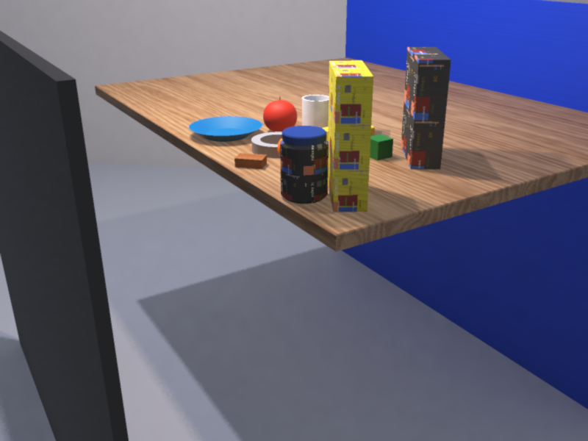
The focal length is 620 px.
Tell me which of the point at <346, 189> and the plate at <226, 128> sits nearer to the lens.
Answer: the point at <346, 189>
camera to the jar at <304, 164> distance pls
Answer: about 1.02 m
Tell me the distance from the viewpoint to the block at <251, 161>.
Answer: about 1.22 m
Which of the point at <395, 106> or the box at <349, 134> is the shorter distance from the camera?
Answer: the box at <349, 134>
